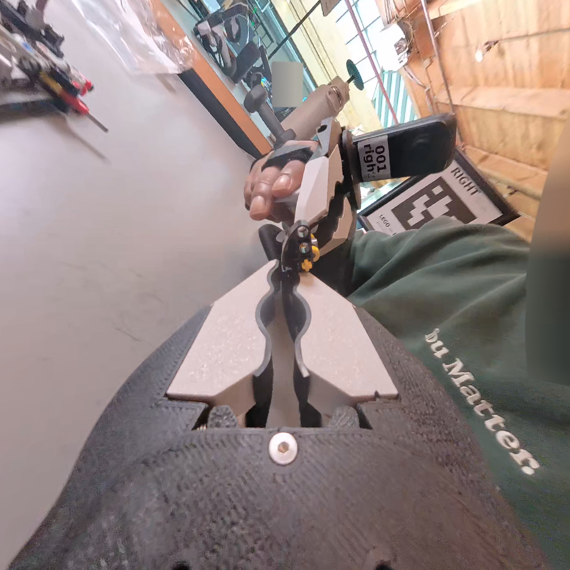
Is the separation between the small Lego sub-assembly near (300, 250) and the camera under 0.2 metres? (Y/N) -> Y
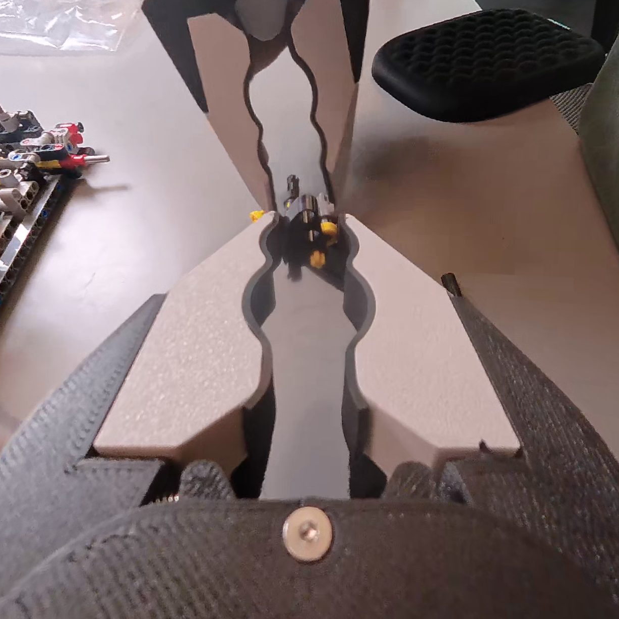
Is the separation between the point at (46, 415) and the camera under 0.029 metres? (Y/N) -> N
